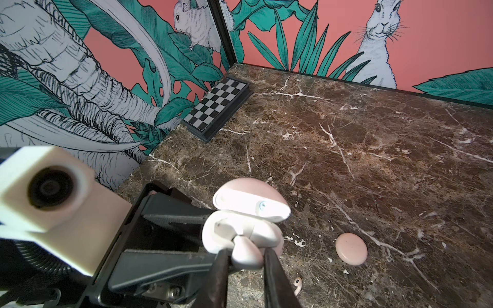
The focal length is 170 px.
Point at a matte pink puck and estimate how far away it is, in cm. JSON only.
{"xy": [350, 251], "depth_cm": 30.3}
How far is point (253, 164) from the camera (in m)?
0.474
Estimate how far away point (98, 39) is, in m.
0.448
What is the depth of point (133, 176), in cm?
58.2
